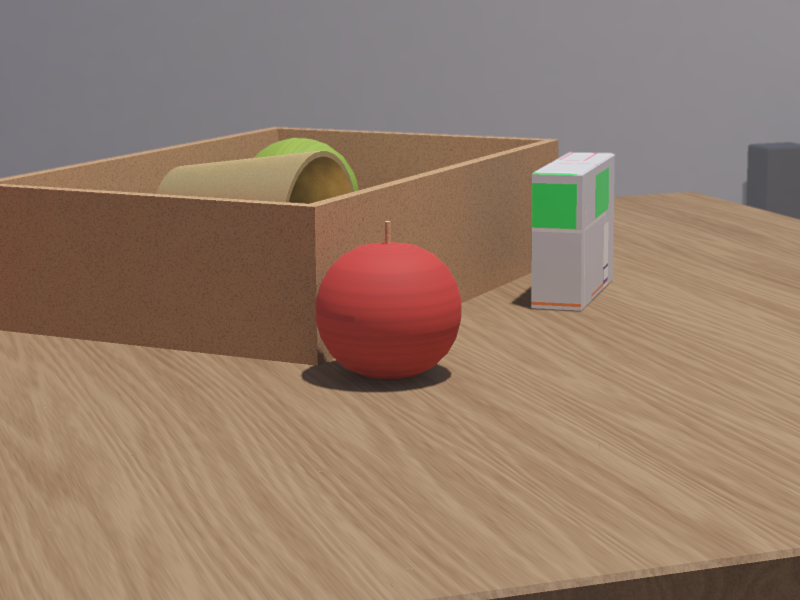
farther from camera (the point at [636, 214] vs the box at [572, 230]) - the point at [636, 214]
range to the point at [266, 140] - 3.8ft
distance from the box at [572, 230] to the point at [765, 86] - 10.1ft
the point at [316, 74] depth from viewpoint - 14.9ft
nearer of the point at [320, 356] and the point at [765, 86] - the point at [320, 356]
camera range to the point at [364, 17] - 14.6ft
